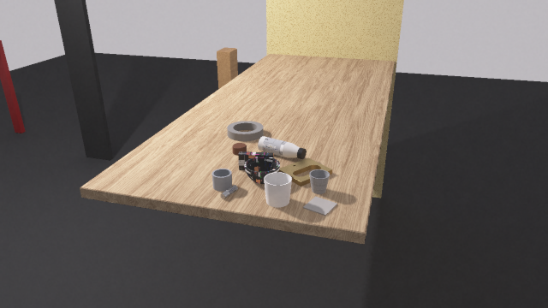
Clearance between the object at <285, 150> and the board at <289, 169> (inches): 0.3 inches
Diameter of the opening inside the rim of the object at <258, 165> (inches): 3.2 inches
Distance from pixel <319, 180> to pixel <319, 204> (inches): 2.3 inches
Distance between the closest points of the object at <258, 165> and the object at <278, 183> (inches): 1.6 inches
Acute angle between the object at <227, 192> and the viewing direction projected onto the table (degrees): 32°
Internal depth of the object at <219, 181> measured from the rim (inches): 1.3 inches
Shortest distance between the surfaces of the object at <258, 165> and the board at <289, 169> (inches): 0.5 inches
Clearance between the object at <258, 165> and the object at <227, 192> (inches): 1.7 inches
